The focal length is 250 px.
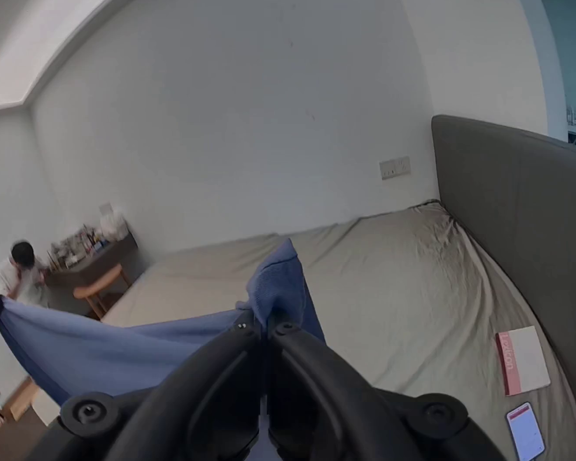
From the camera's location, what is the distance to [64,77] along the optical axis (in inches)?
48.51

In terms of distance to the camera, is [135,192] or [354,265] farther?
[135,192]

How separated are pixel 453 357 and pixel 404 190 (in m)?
1.021

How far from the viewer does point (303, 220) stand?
1.536 m

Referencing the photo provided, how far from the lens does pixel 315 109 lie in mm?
1222

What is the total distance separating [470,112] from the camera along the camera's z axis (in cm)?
77.6

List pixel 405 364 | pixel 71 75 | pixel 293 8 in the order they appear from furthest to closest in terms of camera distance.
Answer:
1. pixel 71 75
2. pixel 293 8
3. pixel 405 364

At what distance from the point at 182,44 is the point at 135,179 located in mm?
1022

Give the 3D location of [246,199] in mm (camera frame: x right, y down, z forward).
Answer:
(-259, -194, 1522)

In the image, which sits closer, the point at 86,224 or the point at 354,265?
the point at 354,265

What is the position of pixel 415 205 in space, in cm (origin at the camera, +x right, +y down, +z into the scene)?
(78.0, -13.5, 138.9)

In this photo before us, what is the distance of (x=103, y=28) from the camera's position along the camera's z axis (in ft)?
3.425

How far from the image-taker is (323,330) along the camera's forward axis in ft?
2.713

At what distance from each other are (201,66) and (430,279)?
5.184ft

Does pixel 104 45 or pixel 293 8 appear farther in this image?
pixel 104 45

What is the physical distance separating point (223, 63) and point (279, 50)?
0.331 m

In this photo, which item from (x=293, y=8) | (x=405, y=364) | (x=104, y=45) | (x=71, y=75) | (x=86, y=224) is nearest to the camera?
(x=405, y=364)

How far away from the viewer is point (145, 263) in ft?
6.401

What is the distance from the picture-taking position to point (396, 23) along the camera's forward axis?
36.52 inches

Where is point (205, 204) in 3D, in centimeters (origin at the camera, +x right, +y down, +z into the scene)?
(-55.0, -16.9, 158.2)

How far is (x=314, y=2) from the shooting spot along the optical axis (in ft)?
3.060

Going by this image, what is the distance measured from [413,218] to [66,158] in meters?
2.800

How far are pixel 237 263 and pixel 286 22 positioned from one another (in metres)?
1.378
